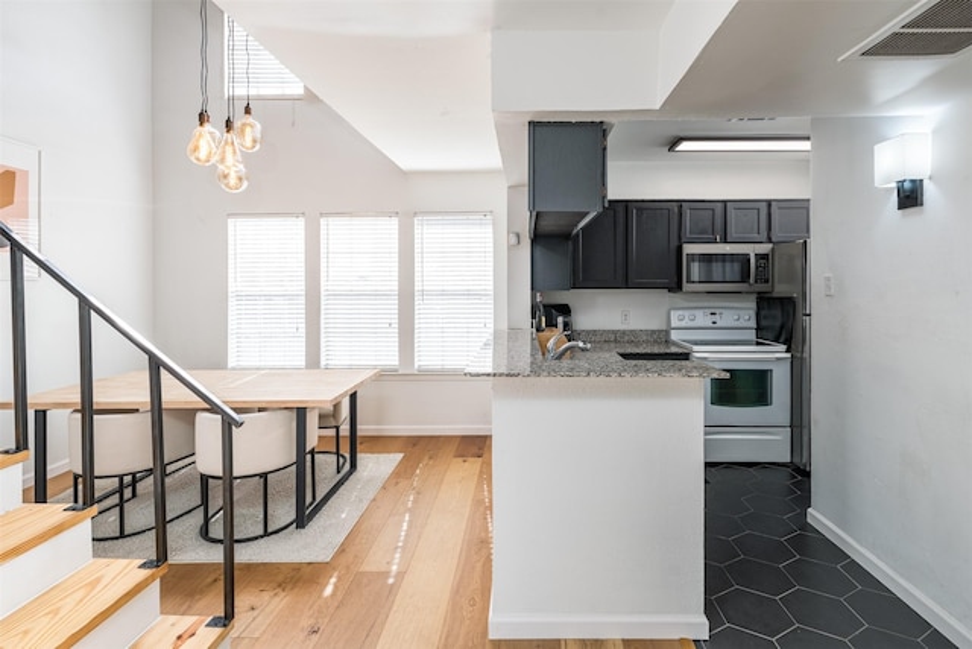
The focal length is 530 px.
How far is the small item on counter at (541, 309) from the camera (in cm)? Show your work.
Edges: (539, 291), (540, 332)
Actual size ≈ 33.3 cm
Size in the image = sqrt((540 - 539)^2 + (332 - 291)^2) = 41 px
Distance = focal length * actual size / size in the image = 530 * 33.3 / 41 = 430.5 cm
